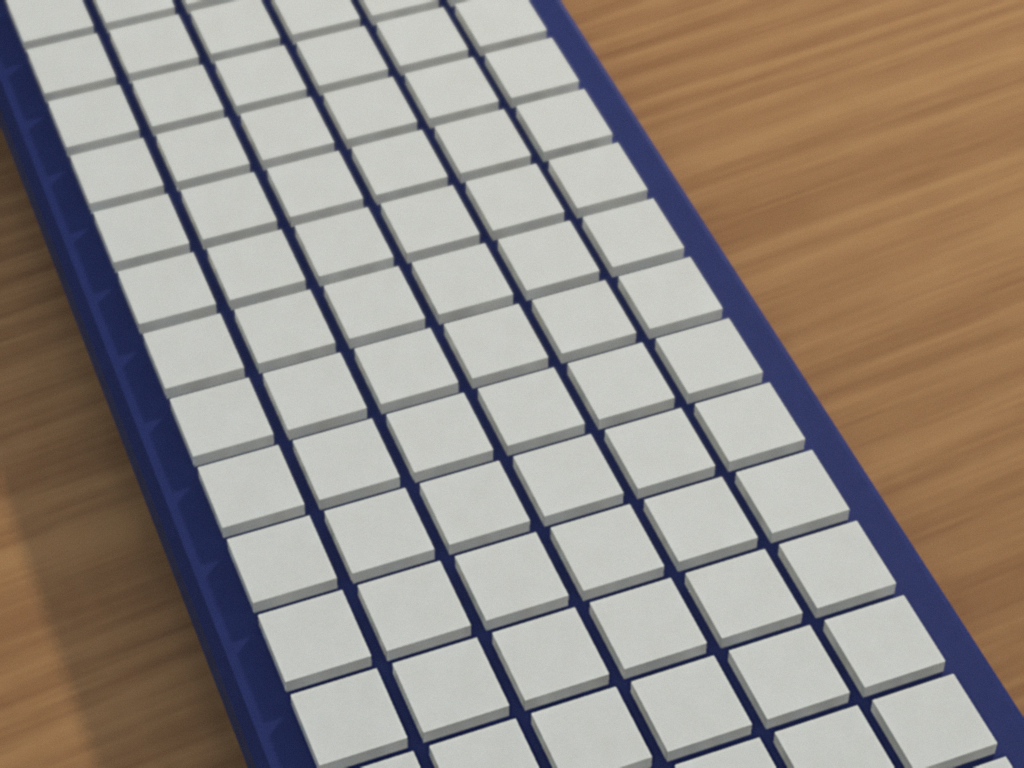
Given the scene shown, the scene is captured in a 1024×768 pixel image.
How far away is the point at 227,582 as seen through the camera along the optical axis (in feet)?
1.535

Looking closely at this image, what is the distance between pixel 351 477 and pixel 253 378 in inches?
1.39

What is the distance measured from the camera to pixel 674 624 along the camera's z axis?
1.503 ft

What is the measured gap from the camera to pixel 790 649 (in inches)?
17.90

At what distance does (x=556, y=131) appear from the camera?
55.0cm

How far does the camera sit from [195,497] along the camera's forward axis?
0.482 meters

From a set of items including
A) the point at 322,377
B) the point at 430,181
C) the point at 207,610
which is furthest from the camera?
the point at 430,181

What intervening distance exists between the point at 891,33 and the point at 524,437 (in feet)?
0.556

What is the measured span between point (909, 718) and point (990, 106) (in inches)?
7.43

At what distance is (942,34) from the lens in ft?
1.970

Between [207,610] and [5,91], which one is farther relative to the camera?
[5,91]

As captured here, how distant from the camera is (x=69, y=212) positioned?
53.6cm

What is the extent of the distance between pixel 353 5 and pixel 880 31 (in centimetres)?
12.5

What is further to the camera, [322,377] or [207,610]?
[322,377]

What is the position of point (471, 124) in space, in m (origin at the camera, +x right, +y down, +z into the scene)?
(-0.009, -0.056, 0.551)

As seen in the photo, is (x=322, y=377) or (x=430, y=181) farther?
(x=430, y=181)

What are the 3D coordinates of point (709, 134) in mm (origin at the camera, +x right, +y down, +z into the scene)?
(45, -56, 575)

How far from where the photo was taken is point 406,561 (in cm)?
46.9

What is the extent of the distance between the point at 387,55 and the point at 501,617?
164 millimetres

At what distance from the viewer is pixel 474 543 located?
1.553 ft

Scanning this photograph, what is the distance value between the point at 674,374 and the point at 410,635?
0.083 meters

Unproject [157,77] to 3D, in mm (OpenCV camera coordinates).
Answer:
(-78, -68, 562)

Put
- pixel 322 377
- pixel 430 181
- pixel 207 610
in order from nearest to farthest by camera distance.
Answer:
pixel 207 610, pixel 322 377, pixel 430 181
